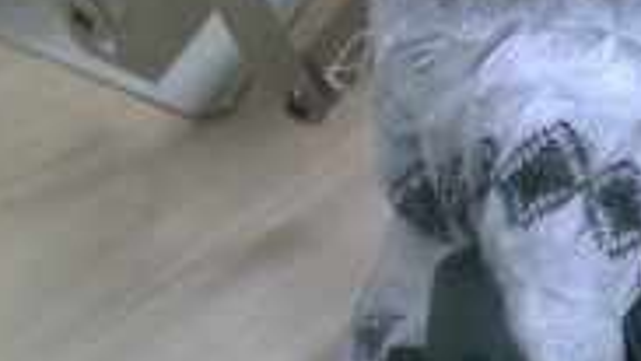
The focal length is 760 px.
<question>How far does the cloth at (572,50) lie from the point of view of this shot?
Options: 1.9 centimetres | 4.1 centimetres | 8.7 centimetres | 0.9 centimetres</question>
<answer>8.7 centimetres</answer>
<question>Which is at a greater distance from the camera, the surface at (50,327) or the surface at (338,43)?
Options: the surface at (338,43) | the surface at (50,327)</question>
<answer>the surface at (338,43)</answer>
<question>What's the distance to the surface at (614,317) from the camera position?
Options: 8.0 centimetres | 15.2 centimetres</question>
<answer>8.0 centimetres</answer>
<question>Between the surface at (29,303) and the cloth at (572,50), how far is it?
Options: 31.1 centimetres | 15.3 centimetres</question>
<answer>15.3 centimetres</answer>
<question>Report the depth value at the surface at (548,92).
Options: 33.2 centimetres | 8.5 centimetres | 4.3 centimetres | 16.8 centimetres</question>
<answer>8.5 centimetres</answer>
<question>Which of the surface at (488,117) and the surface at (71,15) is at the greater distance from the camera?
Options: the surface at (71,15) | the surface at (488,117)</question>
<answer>the surface at (71,15)</answer>
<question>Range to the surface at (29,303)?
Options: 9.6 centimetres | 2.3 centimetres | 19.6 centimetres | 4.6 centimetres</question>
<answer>19.6 centimetres</answer>
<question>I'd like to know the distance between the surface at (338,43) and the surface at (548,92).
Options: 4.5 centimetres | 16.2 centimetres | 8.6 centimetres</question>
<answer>16.2 centimetres</answer>
